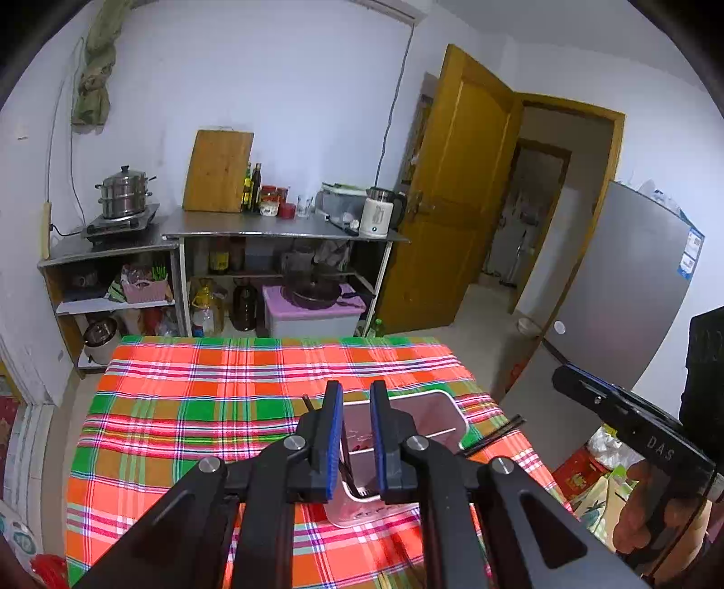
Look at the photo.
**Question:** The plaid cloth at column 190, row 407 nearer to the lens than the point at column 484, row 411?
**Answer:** yes

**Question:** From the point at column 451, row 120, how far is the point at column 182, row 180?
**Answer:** 1.514 m

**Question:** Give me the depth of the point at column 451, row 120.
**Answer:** 1.224 m

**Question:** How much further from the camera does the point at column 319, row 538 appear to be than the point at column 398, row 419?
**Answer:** 0.156 m

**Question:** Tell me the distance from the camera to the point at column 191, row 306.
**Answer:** 1.270 m

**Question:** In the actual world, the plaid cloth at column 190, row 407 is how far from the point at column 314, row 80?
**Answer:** 1.639 m

